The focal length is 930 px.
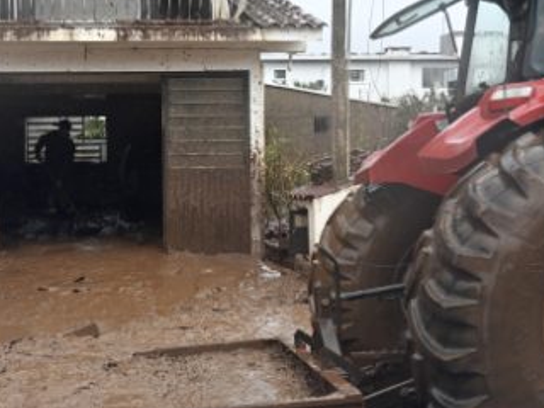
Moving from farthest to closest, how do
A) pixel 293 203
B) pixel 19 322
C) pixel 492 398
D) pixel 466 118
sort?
pixel 293 203 > pixel 19 322 > pixel 466 118 > pixel 492 398

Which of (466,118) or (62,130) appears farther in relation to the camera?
(62,130)

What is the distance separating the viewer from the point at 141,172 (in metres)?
16.9

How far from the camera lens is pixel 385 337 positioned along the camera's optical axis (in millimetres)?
4688

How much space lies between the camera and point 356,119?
1918cm

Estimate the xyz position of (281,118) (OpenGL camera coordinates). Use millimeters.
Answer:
(178, 1674, -18142)

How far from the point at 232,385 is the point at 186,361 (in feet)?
2.02

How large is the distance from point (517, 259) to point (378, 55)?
30.2 meters

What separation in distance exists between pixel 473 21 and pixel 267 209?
26.7 feet

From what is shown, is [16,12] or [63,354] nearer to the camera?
[63,354]

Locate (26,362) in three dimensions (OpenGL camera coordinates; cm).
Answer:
(-163, -106, -609)

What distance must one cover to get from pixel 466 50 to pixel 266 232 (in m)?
7.89

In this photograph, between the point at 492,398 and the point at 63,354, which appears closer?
the point at 492,398

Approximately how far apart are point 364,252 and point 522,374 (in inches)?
56.5

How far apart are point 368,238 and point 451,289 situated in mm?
1316

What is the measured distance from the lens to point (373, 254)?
4627 mm

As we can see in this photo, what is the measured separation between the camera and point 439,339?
335cm

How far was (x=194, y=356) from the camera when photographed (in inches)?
196

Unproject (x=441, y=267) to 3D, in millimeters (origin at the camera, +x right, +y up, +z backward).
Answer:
(616, -233, -3396)

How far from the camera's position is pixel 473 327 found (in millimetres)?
3276

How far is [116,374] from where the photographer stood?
5068 mm

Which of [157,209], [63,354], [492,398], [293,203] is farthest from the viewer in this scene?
[157,209]

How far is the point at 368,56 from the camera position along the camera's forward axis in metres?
32.8
